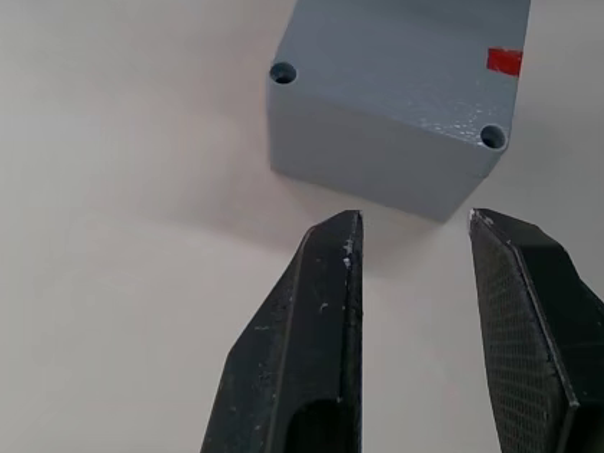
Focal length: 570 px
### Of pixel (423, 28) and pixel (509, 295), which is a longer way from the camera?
pixel (423, 28)

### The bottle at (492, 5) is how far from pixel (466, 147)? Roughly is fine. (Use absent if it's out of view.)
absent

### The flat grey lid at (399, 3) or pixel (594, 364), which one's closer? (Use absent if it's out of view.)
pixel (594, 364)

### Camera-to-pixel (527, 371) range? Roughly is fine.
3 inches

